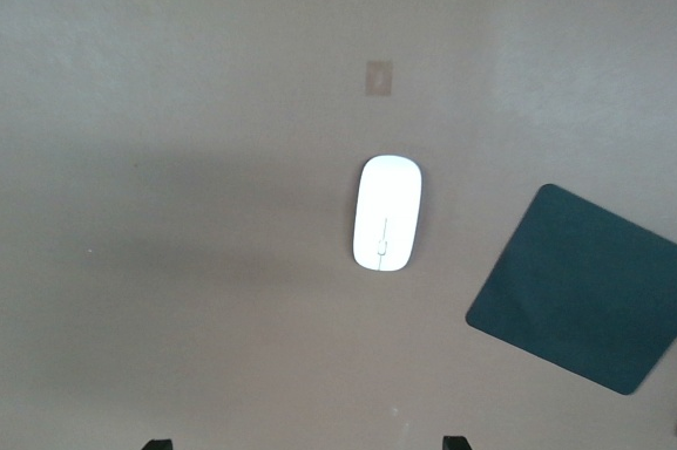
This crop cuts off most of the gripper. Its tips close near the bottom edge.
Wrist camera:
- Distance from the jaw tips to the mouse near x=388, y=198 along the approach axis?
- about 27.7 centimetres
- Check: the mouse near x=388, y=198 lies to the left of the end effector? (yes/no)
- no
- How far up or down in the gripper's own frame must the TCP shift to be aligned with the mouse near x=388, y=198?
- 11.0 centimetres up
